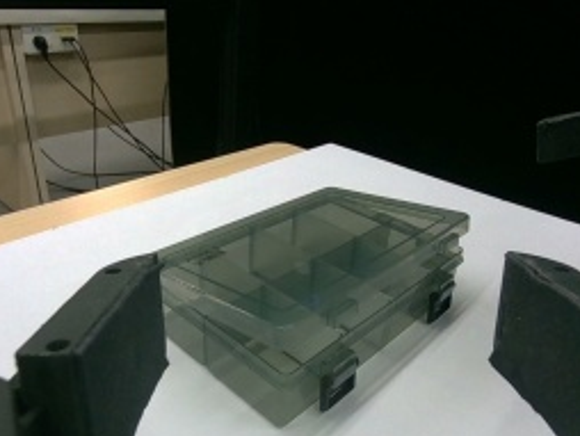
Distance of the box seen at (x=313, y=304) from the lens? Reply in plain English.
The box seen at (x=313, y=304) lies at roughly 0.257 m from the camera.
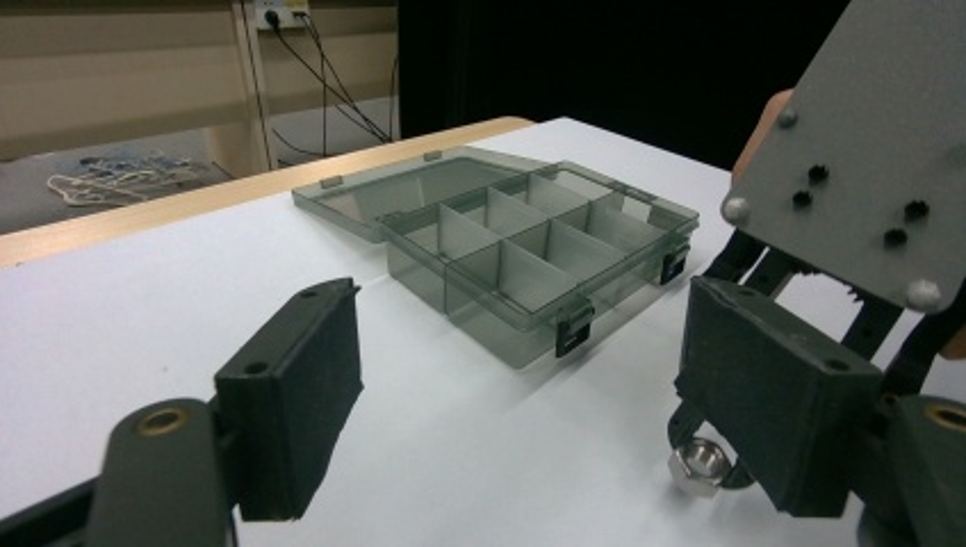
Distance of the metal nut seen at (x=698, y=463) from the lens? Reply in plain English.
The metal nut seen at (x=698, y=463) lies at roughly 0.203 m from the camera.
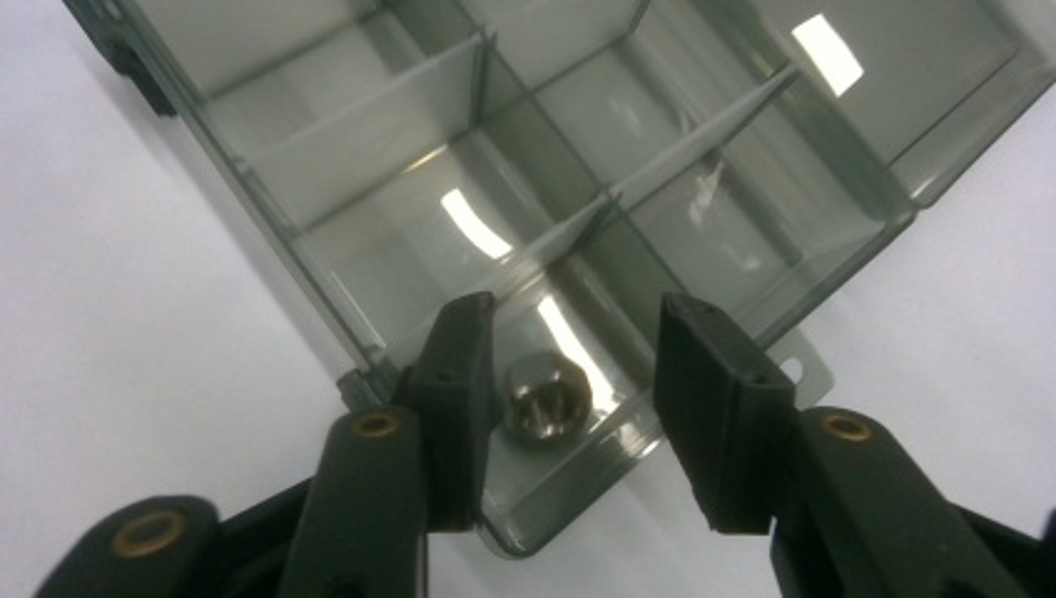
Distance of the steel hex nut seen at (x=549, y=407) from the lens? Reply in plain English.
The steel hex nut seen at (x=549, y=407) lies at roughly 0.143 m from the camera.
